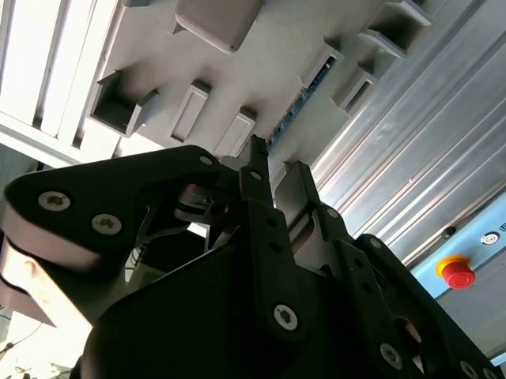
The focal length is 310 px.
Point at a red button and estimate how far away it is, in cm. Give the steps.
Location: (459, 276)
Endpoints: (450, 262), (466, 287)
Size in pixels = √((466 − 450)² + (287 − 262)²) = 30 px
Physical size ≈ 3.1 cm
Depth = focal length × physical size / size in pixels = 310 × 3.1 / 30 = 32.0 cm
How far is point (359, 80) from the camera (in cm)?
24.7
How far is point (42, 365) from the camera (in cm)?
194.1
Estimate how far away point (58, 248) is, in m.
0.066
